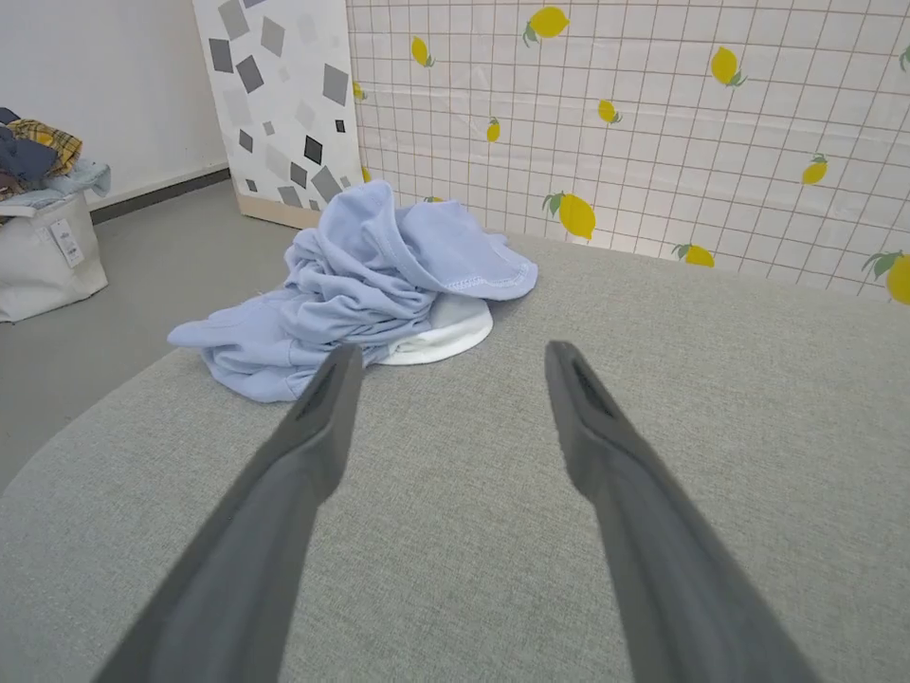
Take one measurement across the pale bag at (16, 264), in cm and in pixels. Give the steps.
True span ≈ 20.8 cm
Edge pixels: (2, 226), (35, 314)
Span in the image = √((35 - 2)² + (314 - 226)²) = 94 px
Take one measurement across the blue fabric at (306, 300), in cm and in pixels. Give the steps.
True span ≈ 21.1 cm
Edge pixels: (201, 349), (477, 223)
Span in the image = √((477 - 201)² + (349 - 223)²) = 303 px
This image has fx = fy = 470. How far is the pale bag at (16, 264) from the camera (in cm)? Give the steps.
Distance from the camera = focal length × true span / span in the image = 470 × 20.8 / 94 = 104.0 cm
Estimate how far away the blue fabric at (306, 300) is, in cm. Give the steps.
Distance from the camera = focal length × true span / span in the image = 470 × 21.1 / 303 = 32.7 cm
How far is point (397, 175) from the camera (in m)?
1.120
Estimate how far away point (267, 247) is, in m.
1.320
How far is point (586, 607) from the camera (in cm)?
19.4
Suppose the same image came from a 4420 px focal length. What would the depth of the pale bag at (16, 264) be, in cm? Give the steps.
Distance from the camera = focal length × true span / span in the image = 4420 × 20.8 / 94 = 978.0 cm
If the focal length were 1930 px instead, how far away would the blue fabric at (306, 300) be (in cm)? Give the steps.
Distance from the camera = focal length × true span / span in the image = 1930 × 21.1 / 303 = 134.4 cm
